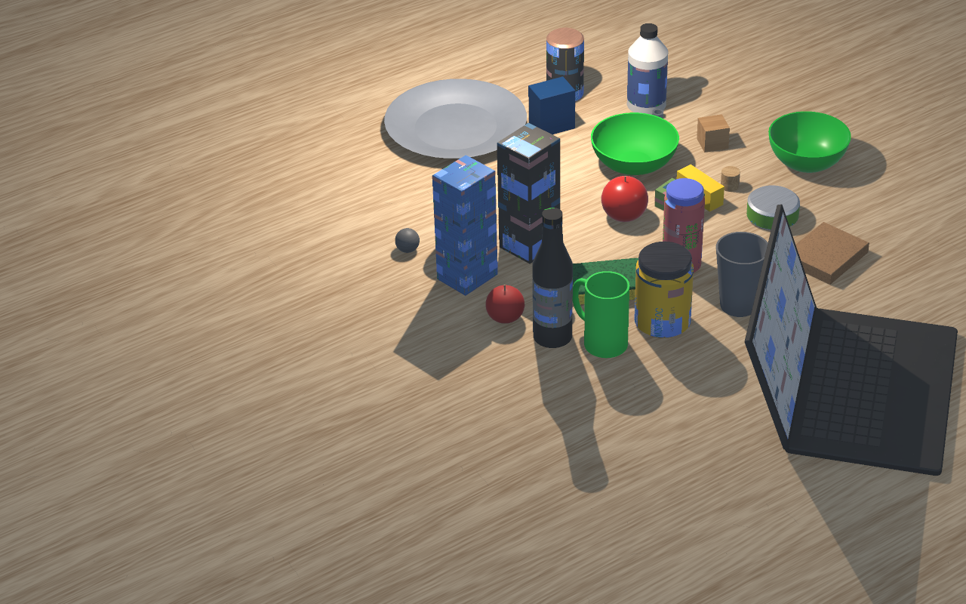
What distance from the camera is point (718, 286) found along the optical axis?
10.098 ft

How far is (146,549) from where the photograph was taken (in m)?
2.72

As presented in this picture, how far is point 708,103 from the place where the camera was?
3.54 meters

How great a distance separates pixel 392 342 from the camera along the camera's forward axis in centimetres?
305.1

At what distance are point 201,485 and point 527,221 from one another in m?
0.69

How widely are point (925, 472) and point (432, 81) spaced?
1.23m

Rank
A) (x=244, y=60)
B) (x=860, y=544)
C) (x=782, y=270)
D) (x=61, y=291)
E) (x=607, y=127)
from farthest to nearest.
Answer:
(x=244, y=60) → (x=607, y=127) → (x=61, y=291) → (x=782, y=270) → (x=860, y=544)

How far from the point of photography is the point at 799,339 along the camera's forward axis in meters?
2.96

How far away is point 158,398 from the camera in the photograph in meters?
2.96

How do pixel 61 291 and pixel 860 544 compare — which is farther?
pixel 61 291

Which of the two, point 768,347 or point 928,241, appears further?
point 928,241

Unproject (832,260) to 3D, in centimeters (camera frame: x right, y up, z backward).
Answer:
(55.1, 6.6, -315.0)

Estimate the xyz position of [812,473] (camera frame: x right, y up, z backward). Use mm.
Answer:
(463, -240, -2809)

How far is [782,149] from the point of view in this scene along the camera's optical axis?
10.908 ft

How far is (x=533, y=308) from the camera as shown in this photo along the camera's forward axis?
3.01 meters

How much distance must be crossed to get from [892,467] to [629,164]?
0.77 m

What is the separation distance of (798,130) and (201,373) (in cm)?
112.2
